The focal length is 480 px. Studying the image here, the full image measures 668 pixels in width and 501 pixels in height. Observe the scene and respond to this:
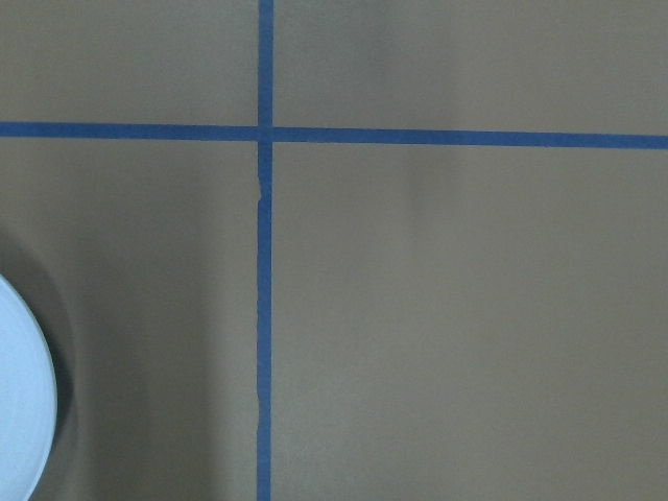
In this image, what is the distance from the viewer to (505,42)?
34.2 centimetres

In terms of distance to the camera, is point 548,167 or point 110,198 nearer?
point 110,198

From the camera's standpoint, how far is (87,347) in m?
0.330

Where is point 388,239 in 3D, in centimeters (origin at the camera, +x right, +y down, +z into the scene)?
(3.8, -0.7, 34.2)

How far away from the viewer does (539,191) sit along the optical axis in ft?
1.144

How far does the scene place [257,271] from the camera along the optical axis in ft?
1.103

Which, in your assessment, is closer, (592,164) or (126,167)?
(126,167)

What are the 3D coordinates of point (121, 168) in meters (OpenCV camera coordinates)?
(-0.145, -0.054, 0.326)

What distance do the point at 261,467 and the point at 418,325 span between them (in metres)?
0.150

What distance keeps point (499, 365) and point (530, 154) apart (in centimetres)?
15.4

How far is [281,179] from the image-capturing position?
33.5cm

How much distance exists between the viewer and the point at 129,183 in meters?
0.327

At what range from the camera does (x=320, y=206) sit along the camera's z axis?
338 mm

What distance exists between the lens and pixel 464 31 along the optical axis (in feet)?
1.114

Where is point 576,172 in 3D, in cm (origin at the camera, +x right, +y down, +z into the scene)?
(17.5, -5.5, 35.0)

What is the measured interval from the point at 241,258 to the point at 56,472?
0.641 feet

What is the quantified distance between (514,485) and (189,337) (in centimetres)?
26.0

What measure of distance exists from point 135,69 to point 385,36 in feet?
0.565

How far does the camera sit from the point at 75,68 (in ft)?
1.054

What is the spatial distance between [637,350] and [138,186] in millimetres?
379
